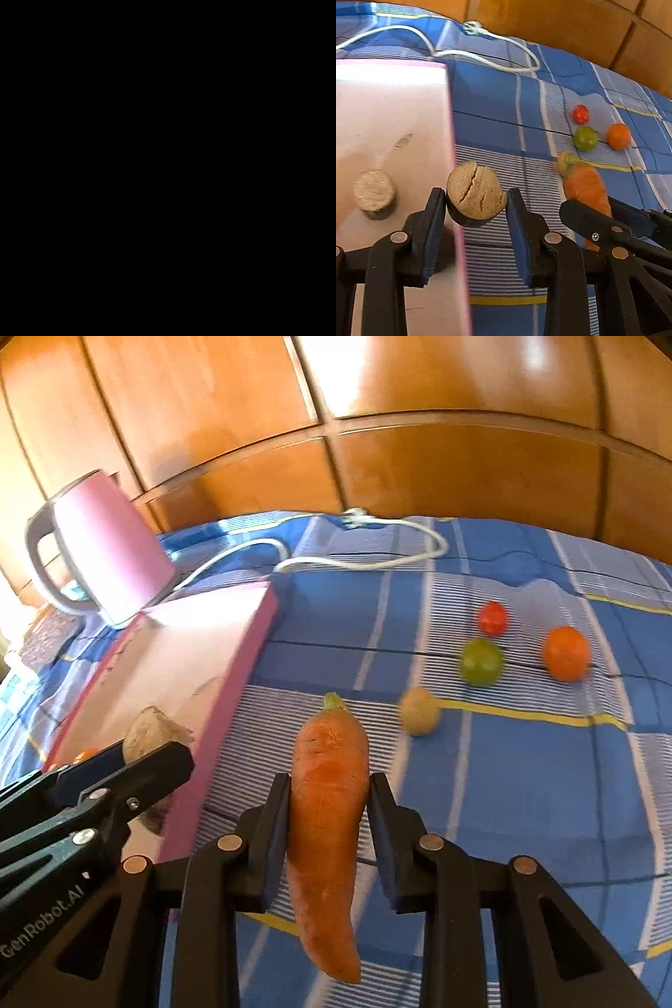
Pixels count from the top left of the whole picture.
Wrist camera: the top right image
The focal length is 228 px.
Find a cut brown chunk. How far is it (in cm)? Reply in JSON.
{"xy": [476, 191], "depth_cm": 11.1}
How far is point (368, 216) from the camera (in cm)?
15.4
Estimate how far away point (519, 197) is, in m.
0.108
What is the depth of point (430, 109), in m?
0.262
